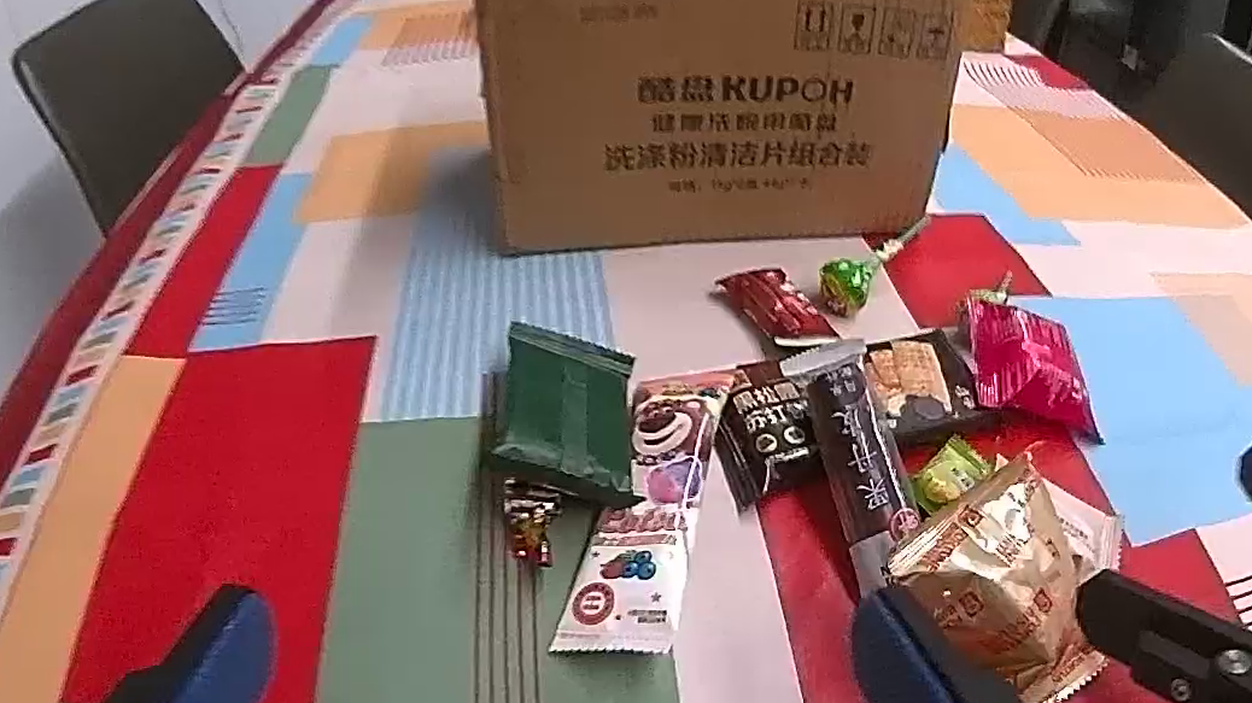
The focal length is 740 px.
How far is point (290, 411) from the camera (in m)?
0.299
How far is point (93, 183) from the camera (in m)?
0.702
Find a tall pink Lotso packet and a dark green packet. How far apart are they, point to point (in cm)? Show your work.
Tall pink Lotso packet: pixel (626, 597), depth: about 21.6 cm
Dark green packet: pixel (566, 390), depth: about 27.3 cm
Gap in the image plane: about 6.4 cm
Depth gap = 27.3 - 21.6 = 5.7 cm
Distance = sqrt(gap in the image plane^2 + depth gap^2) = sqrt(6.4^2 + 5.7^2) = 8.6 cm
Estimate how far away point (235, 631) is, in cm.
9.5
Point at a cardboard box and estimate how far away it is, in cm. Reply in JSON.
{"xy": [726, 75], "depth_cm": 30.3}
